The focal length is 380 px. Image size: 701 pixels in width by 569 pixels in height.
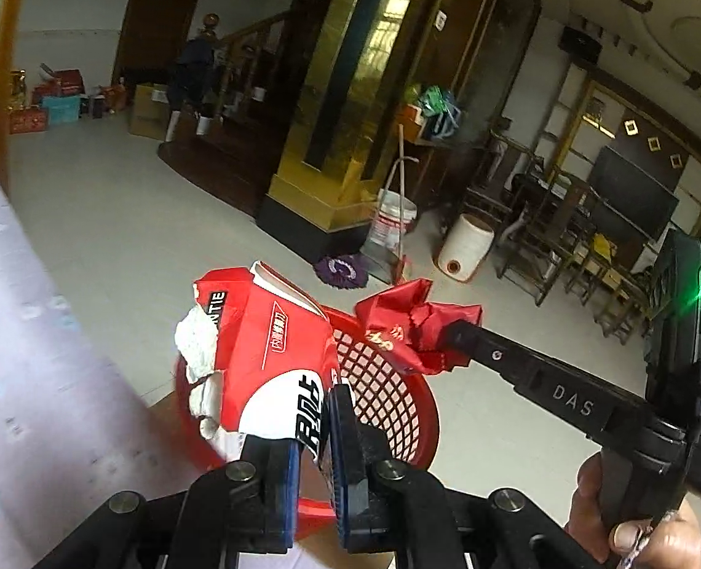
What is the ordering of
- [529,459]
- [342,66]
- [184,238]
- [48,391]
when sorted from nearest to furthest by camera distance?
[48,391]
[529,459]
[342,66]
[184,238]

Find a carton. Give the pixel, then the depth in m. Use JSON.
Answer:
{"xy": [269, 356], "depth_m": 0.115}

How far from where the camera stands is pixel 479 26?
218.6cm

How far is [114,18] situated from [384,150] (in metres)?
3.596

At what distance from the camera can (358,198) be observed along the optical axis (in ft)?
6.606

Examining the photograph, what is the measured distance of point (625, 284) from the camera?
121.62 inches

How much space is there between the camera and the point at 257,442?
91 mm

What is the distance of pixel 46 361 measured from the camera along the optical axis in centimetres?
21.8

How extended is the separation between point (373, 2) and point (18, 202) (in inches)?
86.51

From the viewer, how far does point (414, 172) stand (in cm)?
221.0

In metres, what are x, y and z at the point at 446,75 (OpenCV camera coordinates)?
(0.645, -1.351, 2.141)

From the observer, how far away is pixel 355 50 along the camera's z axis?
153.9cm

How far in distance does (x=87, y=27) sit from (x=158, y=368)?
3964 mm

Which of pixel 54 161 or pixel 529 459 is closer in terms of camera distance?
pixel 529 459

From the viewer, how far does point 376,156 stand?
75.32 inches

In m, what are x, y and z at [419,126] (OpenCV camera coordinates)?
(0.391, -0.874, 1.948)

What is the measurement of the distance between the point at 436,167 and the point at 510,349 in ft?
8.696

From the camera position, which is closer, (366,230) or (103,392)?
(103,392)
